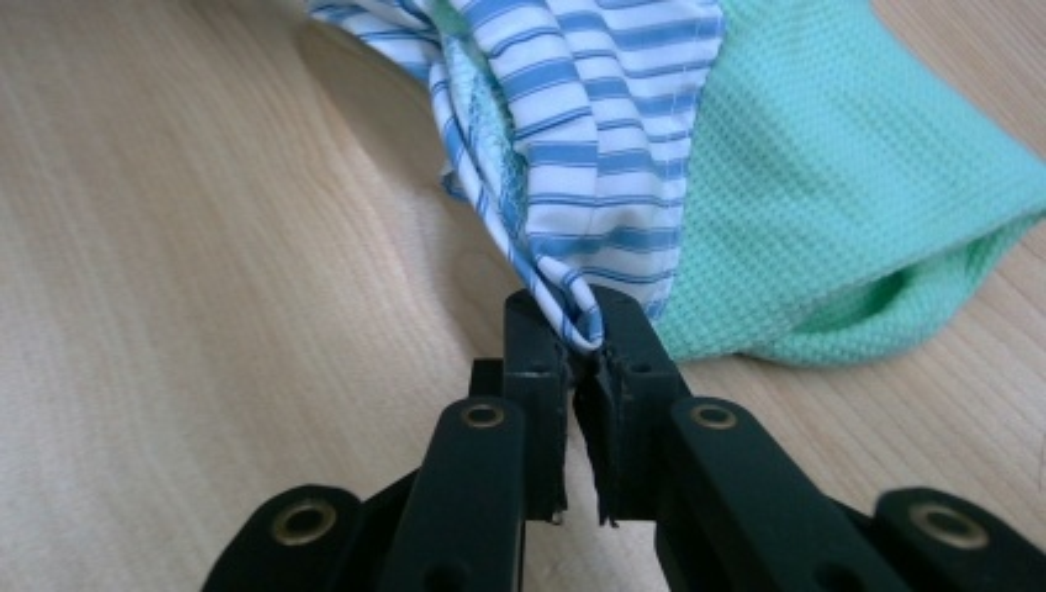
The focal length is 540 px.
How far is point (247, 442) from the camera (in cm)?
10.9
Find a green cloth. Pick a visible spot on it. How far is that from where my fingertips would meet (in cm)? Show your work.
Where the fingertips would meet: at (564, 326), depth ≈ 11.2 cm
Green cloth: at (867, 198), depth ≈ 9.7 cm
Ahead = object depth − fingertip depth = 9.7 − 11.2 = -1.5 cm
Right of the fingertips ≈ 5.4 cm
Down from the fingertips ≈ -2.4 cm
Straight-line distance = √(ahead² + right² + down²) = √((-1.5)² + 5.4² + (-2.4)²) = 6.1 cm
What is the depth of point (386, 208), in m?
0.129
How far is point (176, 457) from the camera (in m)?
0.107
